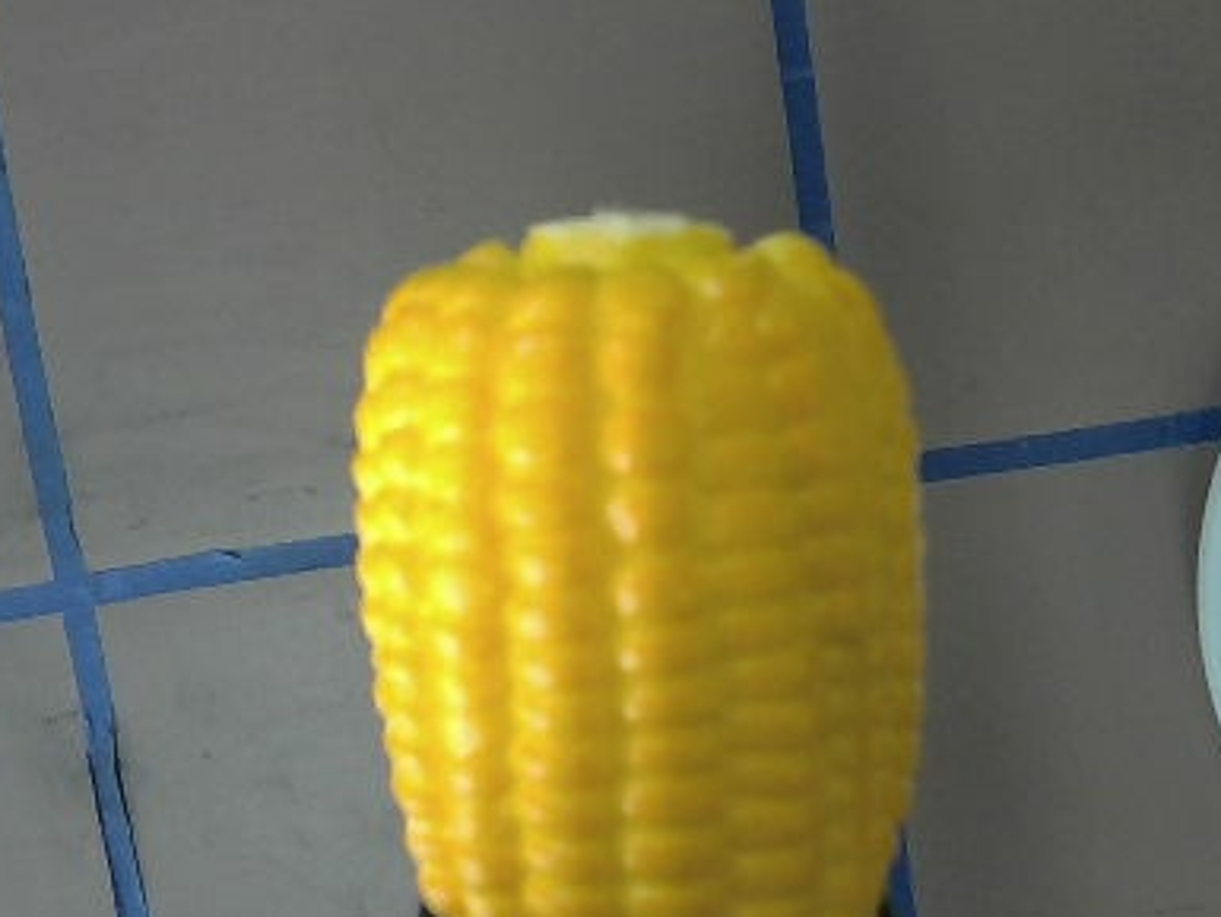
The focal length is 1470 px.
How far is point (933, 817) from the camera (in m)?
0.46
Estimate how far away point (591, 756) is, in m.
0.12
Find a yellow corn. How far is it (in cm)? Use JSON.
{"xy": [635, 468], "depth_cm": 11.4}
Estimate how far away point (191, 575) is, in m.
0.45
